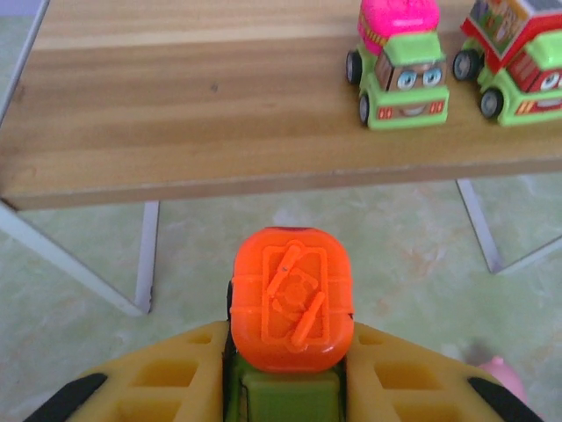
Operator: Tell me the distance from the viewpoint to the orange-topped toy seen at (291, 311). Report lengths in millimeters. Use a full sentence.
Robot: The range from the camera to the orange-topped toy seen at (291, 311) is 68 mm.
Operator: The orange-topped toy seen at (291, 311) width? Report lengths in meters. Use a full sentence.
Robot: Edge to edge, the orange-topped toy seen at (291, 311) spans 0.024 m.
